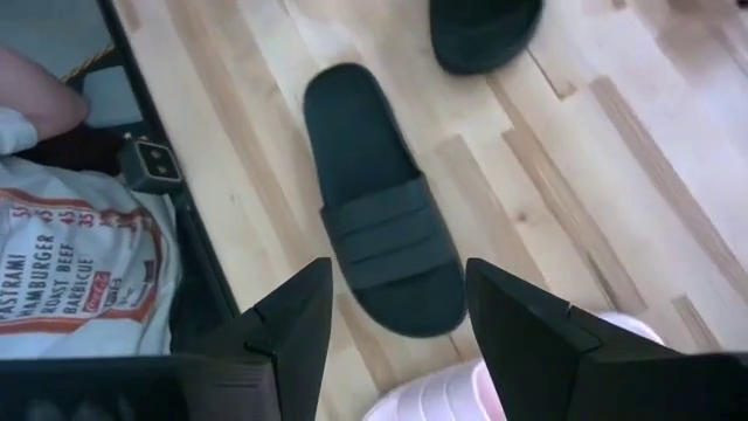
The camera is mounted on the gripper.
Query: If y counts upward from the bottom of the image, does min(y of the pink slide at (452,395), y of the mid-table black slide at (399,259)) equal the y of the pink slide at (452,395)?
Result: yes
Query: With y measured downward from the top of the image, whose center has the higher y number, the mid-table black slide at (399,259) or the pink slide at (452,395)?
Result: the pink slide
